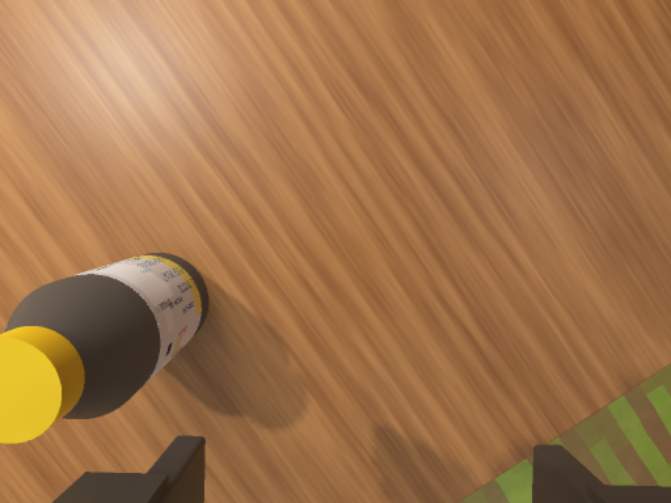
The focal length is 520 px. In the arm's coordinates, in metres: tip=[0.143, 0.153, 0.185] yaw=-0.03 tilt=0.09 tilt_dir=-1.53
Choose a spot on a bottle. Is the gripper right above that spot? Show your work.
Bottle: pixel (95, 341)
Where the gripper would land: (353, 347)
Offset right in the picture ≈ -0.085 m
Offset up in the picture ≈ 0.030 m
Picture right, in the arm's axes = (cos(yaw), sin(yaw)) = (cos(-0.03), sin(-0.03)) = (1.000, -0.030)
Picture up, in the arm's axes = (-sin(yaw), cos(yaw)) = (0.030, 1.000)
Move = offset right · picture right + offset up · picture up = -0.085 · (1.000, -0.030) + 0.030 · (0.030, 1.000) = (-0.084, 0.033) m
Target = tip + move = (0.143, 0.153) + (-0.084, 0.033) = (0.059, 0.186) m
Length of the move = √((-0.084)² + 0.033²) = 0.090 m
Lined up (within 0.02 m)? 0.090 ≥ 0.02, so no
